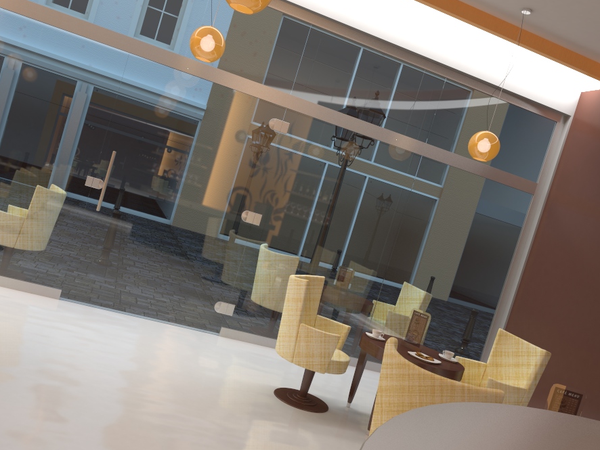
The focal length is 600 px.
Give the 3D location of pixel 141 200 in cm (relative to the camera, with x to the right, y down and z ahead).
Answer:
(-158, -24, 597)

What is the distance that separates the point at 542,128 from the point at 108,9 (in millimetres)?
4969

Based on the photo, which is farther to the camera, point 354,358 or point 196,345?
point 354,358

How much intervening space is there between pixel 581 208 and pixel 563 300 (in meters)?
1.03

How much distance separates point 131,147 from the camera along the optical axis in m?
5.88

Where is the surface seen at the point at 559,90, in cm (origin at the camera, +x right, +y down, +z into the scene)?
(300, -156, 703)

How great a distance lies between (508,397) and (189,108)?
3.95 m

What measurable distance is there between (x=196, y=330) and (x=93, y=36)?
3.07 metres

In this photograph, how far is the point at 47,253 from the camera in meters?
5.78

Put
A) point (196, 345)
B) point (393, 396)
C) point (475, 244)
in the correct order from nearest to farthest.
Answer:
point (393, 396)
point (196, 345)
point (475, 244)

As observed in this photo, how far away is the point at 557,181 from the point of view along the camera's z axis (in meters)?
7.06

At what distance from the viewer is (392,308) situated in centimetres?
685

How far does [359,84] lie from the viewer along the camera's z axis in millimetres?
6457

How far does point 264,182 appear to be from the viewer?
248 inches

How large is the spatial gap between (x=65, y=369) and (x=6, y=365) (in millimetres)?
382

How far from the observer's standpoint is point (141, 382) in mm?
4304

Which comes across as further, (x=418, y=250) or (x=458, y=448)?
(x=418, y=250)

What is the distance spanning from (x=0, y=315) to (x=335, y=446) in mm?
2891

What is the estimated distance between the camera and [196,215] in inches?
241

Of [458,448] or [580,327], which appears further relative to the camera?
[580,327]

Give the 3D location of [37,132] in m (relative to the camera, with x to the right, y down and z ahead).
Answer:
(-2.47, -0.87, 5.64)

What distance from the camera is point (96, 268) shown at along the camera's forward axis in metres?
5.92

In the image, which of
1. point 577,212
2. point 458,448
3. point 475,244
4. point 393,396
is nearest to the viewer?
point 458,448
